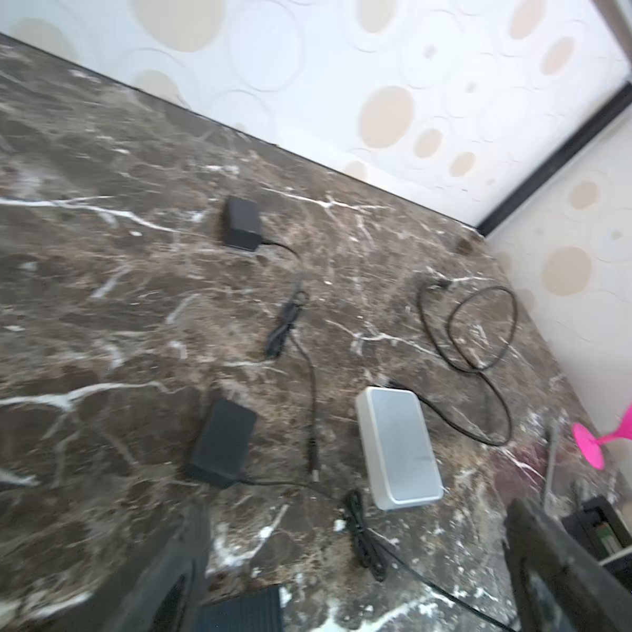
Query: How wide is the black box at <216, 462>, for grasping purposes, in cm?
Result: ~3.5 cm
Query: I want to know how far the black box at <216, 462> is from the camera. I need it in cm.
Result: ~24.4 cm
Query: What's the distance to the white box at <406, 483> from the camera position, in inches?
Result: ~12.7 in
